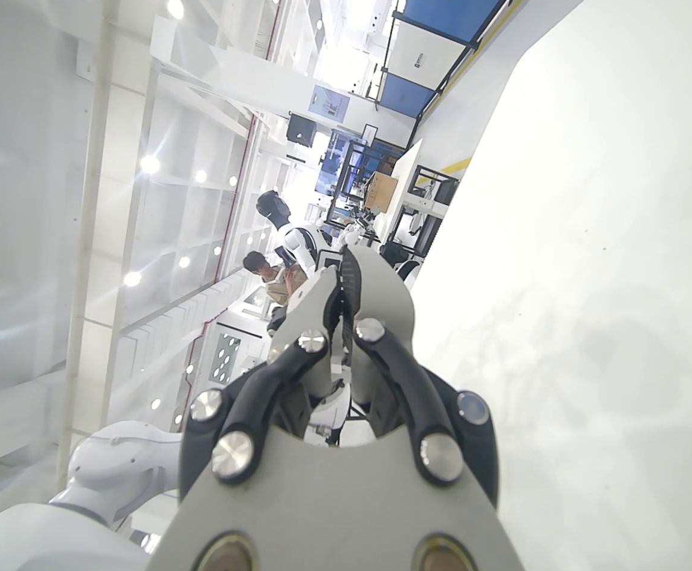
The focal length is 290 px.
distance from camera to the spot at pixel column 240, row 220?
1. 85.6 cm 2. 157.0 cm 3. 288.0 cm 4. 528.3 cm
4

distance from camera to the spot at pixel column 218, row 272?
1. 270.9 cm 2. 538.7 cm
2

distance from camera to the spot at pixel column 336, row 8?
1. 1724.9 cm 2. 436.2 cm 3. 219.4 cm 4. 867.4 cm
2

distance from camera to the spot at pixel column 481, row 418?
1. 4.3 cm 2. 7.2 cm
2

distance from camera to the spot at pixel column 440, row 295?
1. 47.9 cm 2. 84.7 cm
1

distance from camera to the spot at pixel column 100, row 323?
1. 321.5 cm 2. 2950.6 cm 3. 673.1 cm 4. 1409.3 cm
1

